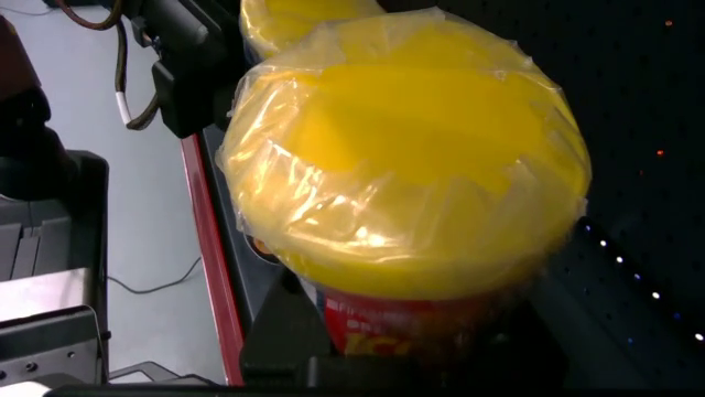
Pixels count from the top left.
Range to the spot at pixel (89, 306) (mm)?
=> 403
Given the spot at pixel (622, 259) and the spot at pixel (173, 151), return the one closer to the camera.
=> spot at pixel (622, 259)
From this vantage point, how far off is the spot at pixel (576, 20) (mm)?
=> 294
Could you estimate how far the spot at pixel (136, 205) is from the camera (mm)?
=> 1406
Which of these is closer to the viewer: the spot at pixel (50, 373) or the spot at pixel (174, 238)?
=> spot at pixel (50, 373)
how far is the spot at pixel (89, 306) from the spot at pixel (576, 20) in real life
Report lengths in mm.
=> 560
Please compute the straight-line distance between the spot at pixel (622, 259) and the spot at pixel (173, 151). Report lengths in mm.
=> 1646
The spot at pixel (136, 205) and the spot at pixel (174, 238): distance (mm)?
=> 243
